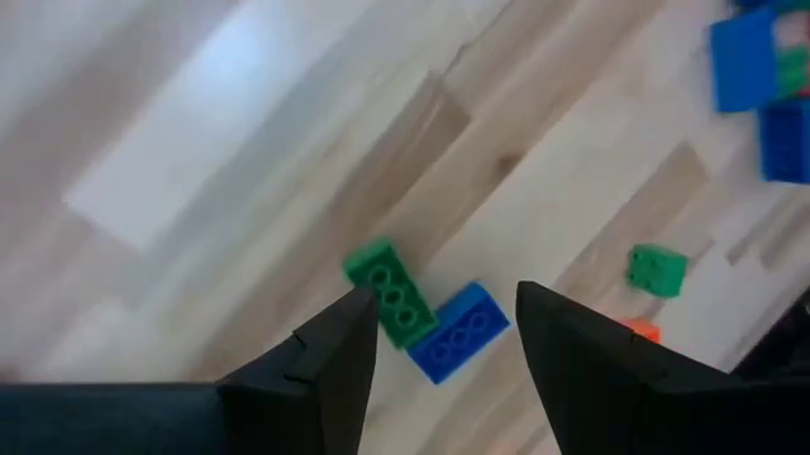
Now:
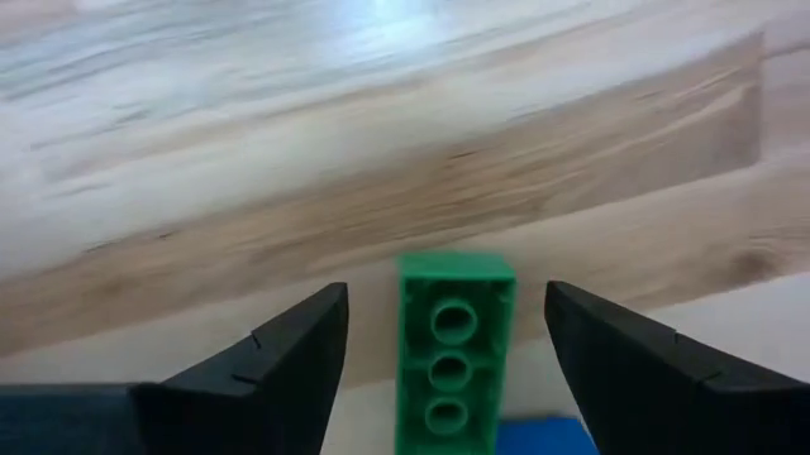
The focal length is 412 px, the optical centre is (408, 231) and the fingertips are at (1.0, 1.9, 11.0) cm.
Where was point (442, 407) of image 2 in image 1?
[403, 316]
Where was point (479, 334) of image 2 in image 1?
[394, 275]
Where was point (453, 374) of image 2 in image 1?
[396, 299]
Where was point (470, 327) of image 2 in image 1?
[387, 277]
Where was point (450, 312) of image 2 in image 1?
[376, 274]
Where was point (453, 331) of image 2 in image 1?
[382, 281]
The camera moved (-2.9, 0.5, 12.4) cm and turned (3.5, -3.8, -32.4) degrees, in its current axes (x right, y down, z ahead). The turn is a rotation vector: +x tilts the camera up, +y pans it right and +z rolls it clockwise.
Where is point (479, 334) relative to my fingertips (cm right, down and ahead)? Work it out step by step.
In image 1: (394, 275)
Lens distortion: small
With the camera's turn undone = (394, 275) rotated by (-3.5, 3.8, 32.4) degrees = (391, 292)
Parallax in x = 391 - 479 = -88 px
Pixels from centre = 391 - 408 = -17 px
Depth = (focal length * move right - pixels from centre * move ahead) / parallax = (412 * (-2.9) - (-17) * 12.4) / (-88) = (-1194.8 - (-210.8)) / (-88) = -984 / (-88) = 11.2 cm
Right of the camera = (x - centre x) * depth / focal length = (479 - 408) * 11.2 / 412 = 1.9 cm
Down from the camera = (y - centre y) * depth / focal length = (334 - 231) * 11.2 / 412 = 2.8 cm
Offset = (right, down, depth) - fingertips = (1.9, 2.8, 11.2) - (1.0, 1.9, 11.0) = (0.9, 0.9, 0.2) cm
Is that point where the fingertips would close? yes
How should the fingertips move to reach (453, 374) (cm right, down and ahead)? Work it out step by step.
In image 1: (396, 299)
Lens distortion: small
With the camera's turn undone = (396, 299) rotated by (-3.5, 3.8, 32.4) degrees = (380, 314)
Parallax in x = 380 - 453 = -73 px
Pixels from centre = 380 - 408 = -28 px
Depth = (focal length * move right - pixels from centre * move ahead) / parallax = (412 * (-2.9) - (-28) * 12.4) / (-73) = (-1194.8 - (-347.2)) / (-73) = -847.6 / (-73) = 11.6 cm
Right of the camera = (x - centre x) * depth / focal length = (453 - 408) * 11.6 / 412 = 1.3 cm
Down from the camera = (y - centre y) * depth / focal length = (374 - 231) * 11.6 / 412 = 4.0 cm
Offset = (right, down, depth) - fingertips = (1.3, 4.0, 11.6) - (1.0, 1.9, 11.0) = (0.3, 2.1, 0.6) cm
Is that point where the fingertips would close? no
